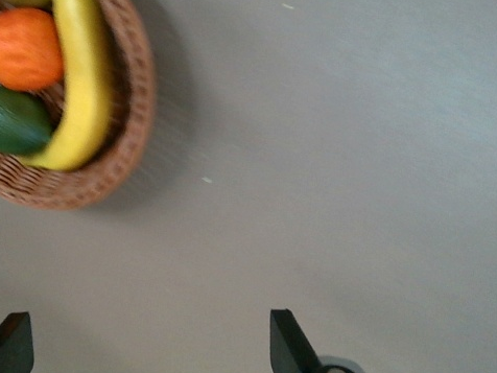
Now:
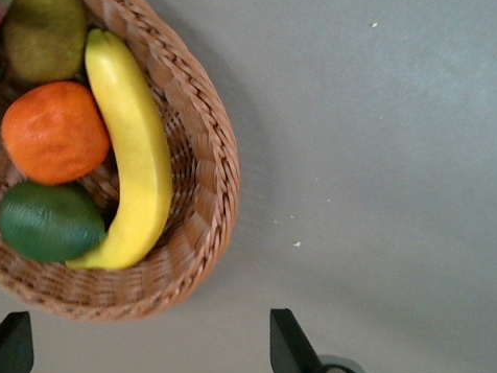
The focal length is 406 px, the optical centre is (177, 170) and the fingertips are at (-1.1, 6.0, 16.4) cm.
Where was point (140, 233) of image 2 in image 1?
[77, 142]
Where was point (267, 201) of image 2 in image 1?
[188, 139]
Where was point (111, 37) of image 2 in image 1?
out of view
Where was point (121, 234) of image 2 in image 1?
[62, 140]
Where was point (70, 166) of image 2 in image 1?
[28, 76]
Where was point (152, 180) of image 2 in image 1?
[91, 99]
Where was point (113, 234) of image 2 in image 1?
[55, 139]
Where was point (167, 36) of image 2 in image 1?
out of view
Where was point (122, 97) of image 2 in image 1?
[76, 27]
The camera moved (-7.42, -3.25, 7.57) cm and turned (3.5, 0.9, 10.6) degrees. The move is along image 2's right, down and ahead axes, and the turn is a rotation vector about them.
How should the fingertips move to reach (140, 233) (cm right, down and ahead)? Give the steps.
In image 1: (77, 142)
Lens distortion: small
Corrected for the turn = (77, 142) rotated by (-3.5, -0.9, -10.6) degrees = (69, 186)
Disparity in x = 69 - 140 = -71 px
Pixels from centre = 69 - 177 = -108 px
Depth = (focal length * move right - pixels from centre * move ahead) / disparity = (406 * (-7.42) - (-108) * 7.57) / (-71) = (-3012.52 - (-817.56)) / (-71) = -2194.96 / (-71) = 30.9 cm
Right of the camera = (x - centre x) * depth / focal length = (140 - 177) * 30.9 / 406 = -2.8 cm
Down from the camera = (y - centre y) * depth / focal length = (233 - 170) * 30.9 / 406 = 4.8 cm
From the fingertips = (right, down, depth) - fingertips = (-2.8, 4.8, 30.9) - (-1.1, 6.0, 16.4) = (-1.7, -1.2, 14.5) cm
Would the fingertips close on that exact spot? no
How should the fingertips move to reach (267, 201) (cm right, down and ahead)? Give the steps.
In image 1: (188, 139)
Lens distortion: small
Corrected for the turn = (188, 139) rotated by (-3.5, -0.9, -10.6) degrees = (178, 163)
Disparity in x = 178 - 267 = -89 px
Pixels from centre = 178 - 177 = 1 px
Depth = (focal length * move right - pixels from centre * move ahead) / disparity = (406 * (-7.42) - 1 * 7.57) / (-89) = (-3012.52 - 7.57) / (-89) = -3020.09 / (-89) = 33.9 cm
Right of the camera = (x - centre x) * depth / focal length = (267 - 177) * 33.9 / 406 = 7.5 cm
Down from the camera = (y - centre y) * depth / focal length = (201 - 170) * 33.9 / 406 = 2.6 cm
From the fingertips = (right, down, depth) - fingertips = (7.5, 2.6, 33.9) - (-1.1, 6.0, 16.4) = (8.6, -3.4, 17.5) cm
Would the fingertips close on that exact spot? no
